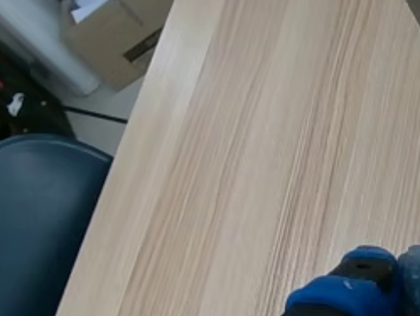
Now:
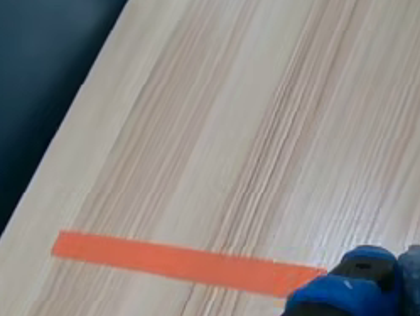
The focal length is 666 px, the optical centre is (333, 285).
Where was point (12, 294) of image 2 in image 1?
out of view
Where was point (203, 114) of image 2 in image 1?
[199, 290]
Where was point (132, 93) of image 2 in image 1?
[125, 271]
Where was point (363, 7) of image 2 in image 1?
[343, 166]
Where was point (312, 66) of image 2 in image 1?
[302, 232]
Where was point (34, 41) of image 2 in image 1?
[22, 227]
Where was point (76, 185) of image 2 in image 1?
out of view
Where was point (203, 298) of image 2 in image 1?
out of view
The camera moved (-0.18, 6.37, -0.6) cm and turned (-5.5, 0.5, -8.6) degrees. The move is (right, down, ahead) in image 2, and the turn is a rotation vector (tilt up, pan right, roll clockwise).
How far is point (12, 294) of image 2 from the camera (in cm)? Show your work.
Match in image 1: out of view, so can't triangulate
Depth ≈ 45.6 cm
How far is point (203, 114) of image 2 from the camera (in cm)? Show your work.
Match in image 1: (199, 290)
Lens distortion: small
Corrected for the turn = (199, 290) rotated by (5.5, -0.5, 8.6) degrees = (198, 205)
Parallax in y = 205 - 114 = 91 px
Pixels from centre = 205 - 285 = -80 px
Depth = (focal length * move down - pixels from centre * move ahead) / parallax = (666 * 6.37 - (-80) * (-0.6)) / 91 = (4242.42 - 48) / 91 = 4194.42 / 91 = 46.1 cm
